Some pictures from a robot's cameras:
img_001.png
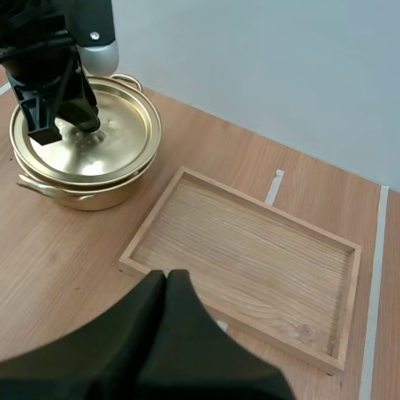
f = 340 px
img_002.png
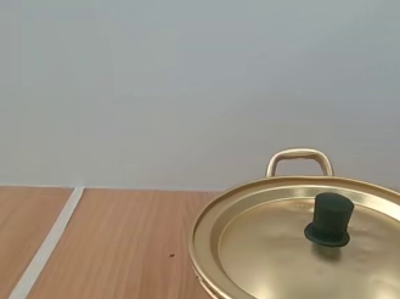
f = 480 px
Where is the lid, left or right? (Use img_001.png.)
Left.
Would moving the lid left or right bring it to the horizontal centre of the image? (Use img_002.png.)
Left.
